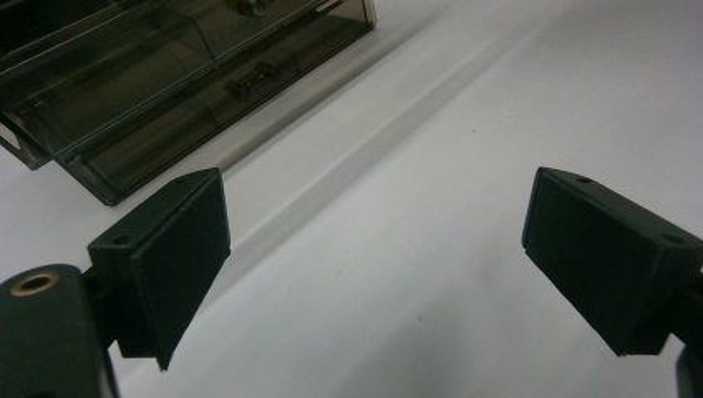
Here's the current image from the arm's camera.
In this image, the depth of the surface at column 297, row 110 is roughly 24 centimetres.
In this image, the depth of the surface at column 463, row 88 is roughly 22 centimetres.
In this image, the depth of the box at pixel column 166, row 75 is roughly 20 centimetres.
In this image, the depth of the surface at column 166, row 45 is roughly 20 centimetres.
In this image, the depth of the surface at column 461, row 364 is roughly 12 centimetres.
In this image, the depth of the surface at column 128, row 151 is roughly 21 centimetres.
